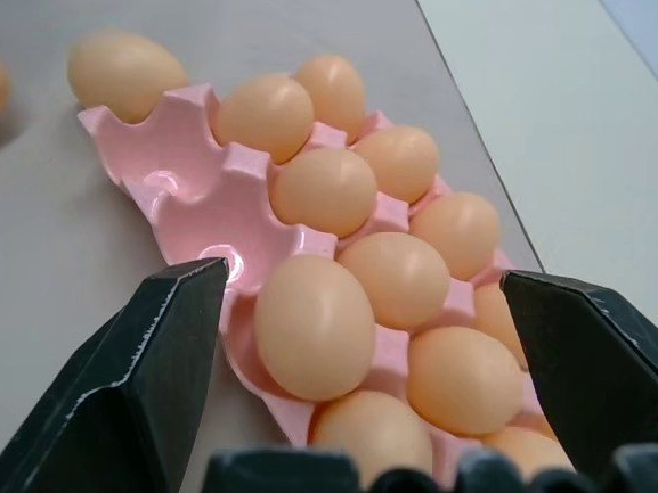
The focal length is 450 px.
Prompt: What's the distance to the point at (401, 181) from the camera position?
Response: 21.1 centimeters.

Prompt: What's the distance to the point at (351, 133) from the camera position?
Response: 23.0 centimeters.

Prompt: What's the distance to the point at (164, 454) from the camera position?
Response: 6.5 centimeters.

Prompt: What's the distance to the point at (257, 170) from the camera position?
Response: 18.1 centimeters.

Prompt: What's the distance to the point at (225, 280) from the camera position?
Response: 10.2 centimeters.

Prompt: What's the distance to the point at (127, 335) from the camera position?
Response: 6.3 centimeters.

